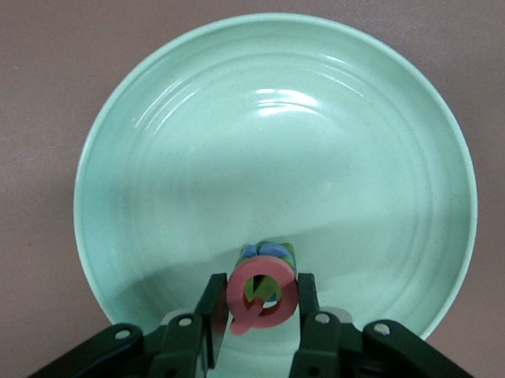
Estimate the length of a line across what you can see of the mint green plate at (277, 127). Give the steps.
Physical span: about 18.6 cm
Edge pixels: (78, 170), (474, 177)
Apparent span = sqrt((474 - 78)^2 + (177 - 170)^2) = 396 px
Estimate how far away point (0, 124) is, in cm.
18.2
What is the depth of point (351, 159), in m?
0.18
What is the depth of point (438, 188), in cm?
17.6
